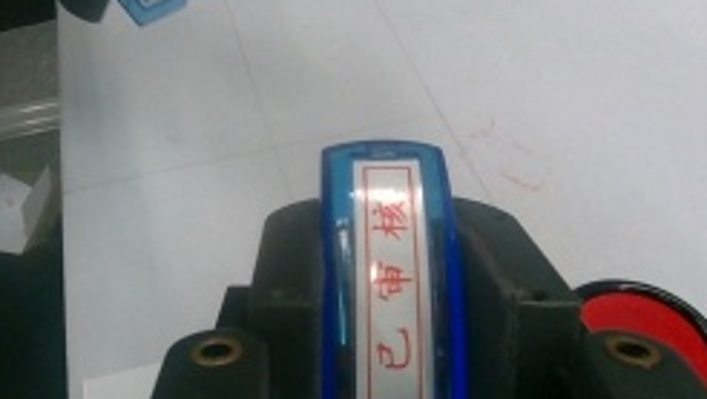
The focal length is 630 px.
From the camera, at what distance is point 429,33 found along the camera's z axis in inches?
15.24

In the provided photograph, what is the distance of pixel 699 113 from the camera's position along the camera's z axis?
346 millimetres

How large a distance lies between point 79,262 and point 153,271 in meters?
0.035

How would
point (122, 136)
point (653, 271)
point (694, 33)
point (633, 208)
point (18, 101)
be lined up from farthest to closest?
point (18, 101)
point (694, 33)
point (122, 136)
point (633, 208)
point (653, 271)

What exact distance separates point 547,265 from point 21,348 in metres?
0.259

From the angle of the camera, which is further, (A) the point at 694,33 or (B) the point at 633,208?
(A) the point at 694,33

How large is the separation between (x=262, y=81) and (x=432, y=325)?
0.948ft

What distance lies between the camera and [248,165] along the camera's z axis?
31.5cm

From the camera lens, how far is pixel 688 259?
0.285m

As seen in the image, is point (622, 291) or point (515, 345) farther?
point (622, 291)

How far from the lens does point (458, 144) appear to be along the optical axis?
0.327 metres

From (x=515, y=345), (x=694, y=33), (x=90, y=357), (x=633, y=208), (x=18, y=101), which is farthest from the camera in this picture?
(x=18, y=101)

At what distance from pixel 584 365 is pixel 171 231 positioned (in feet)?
0.802

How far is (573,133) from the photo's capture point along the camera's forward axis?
1.098 feet

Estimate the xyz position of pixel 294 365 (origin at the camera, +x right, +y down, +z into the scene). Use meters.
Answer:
(-0.007, 0.020, 0.076)

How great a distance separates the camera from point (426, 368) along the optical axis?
0.085m

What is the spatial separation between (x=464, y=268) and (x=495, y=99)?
0.276 meters

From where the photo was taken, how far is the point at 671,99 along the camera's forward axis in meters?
0.353

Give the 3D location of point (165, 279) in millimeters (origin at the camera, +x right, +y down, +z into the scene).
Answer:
(-83, 36, 272)

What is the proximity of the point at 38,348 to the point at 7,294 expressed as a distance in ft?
0.187

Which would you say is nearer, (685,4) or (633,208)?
(633,208)

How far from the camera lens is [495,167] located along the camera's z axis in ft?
1.043

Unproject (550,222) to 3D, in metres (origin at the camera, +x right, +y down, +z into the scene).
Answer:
(0.092, 0.011, 0.297)
